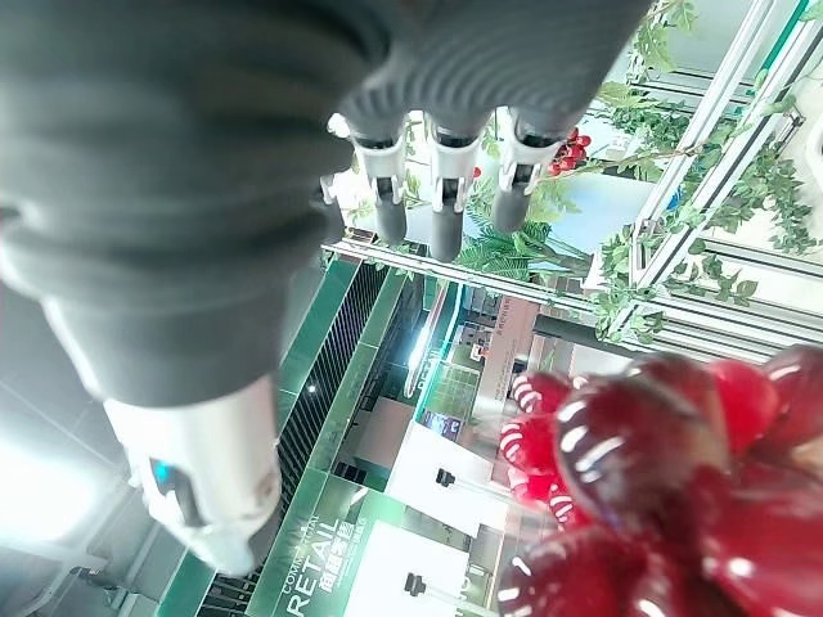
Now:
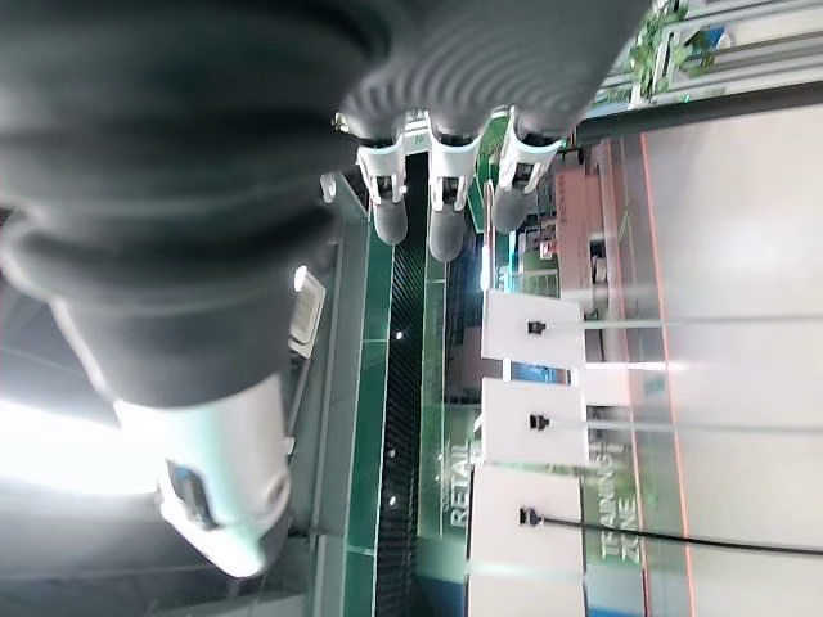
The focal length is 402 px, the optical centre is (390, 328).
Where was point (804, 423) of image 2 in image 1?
out of view
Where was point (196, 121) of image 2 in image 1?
on the gripper
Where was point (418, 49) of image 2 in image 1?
on the gripper
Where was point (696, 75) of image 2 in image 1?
[647, 333]
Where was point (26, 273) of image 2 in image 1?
on the gripper
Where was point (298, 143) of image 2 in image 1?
on the gripper
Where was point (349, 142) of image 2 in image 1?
on the gripper
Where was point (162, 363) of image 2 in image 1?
on the gripper
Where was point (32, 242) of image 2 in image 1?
on the gripper
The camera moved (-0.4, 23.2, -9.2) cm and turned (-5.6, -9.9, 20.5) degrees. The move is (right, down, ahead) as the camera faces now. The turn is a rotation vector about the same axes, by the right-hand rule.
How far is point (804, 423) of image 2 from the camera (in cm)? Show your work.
In image 1: out of view, so can't triangulate
Depth by eye ≈ 124.9 cm
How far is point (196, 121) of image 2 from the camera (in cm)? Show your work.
In image 1: it moves with the camera, so can't triangulate
Depth by eye ≈ 5.1 cm
